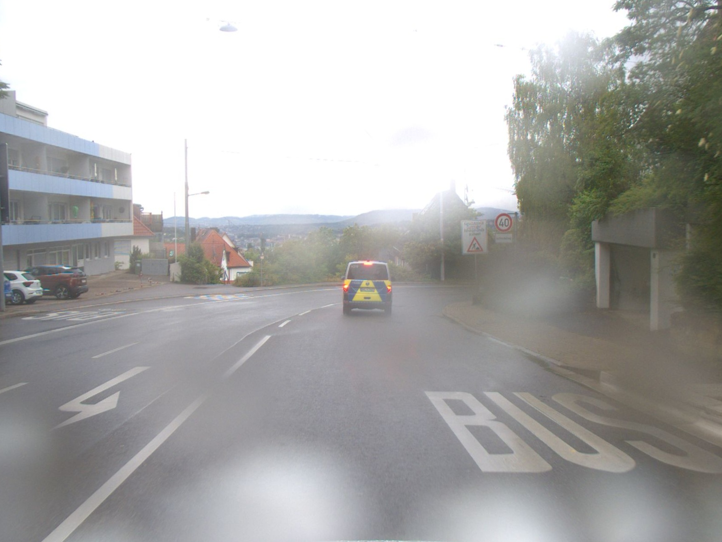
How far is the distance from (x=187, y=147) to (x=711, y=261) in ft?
154

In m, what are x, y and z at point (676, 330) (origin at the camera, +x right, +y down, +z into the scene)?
(5.38, 0.96, 12.78)

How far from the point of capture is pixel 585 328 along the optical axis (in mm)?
18585

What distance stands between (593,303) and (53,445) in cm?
1859

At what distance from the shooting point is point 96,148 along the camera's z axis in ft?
173

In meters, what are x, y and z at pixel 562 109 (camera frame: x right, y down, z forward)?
(13.72, -10.46, 50.83)

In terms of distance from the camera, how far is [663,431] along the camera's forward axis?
7283 millimetres

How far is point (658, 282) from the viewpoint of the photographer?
17.2m

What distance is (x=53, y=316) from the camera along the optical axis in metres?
24.2

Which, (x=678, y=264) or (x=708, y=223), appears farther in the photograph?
(x=678, y=264)

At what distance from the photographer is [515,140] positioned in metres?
54.4

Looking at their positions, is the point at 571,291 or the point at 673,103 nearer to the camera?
the point at 673,103

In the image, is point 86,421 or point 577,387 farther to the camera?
point 577,387

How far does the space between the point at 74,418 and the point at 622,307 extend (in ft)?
55.7

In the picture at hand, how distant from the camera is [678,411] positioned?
27.0 feet

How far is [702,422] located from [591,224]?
1788cm

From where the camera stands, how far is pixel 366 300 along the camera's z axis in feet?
88.1

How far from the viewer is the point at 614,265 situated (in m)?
22.0

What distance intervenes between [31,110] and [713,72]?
163ft

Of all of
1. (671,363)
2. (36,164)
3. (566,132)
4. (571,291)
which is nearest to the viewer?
(671,363)

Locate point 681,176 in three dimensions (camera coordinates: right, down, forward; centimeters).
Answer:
(507, -143, 1184)

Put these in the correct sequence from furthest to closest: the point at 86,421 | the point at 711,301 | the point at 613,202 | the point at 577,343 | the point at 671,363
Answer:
the point at 613,202 → the point at 577,343 → the point at 711,301 → the point at 671,363 → the point at 86,421

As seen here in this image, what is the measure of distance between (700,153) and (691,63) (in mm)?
1500
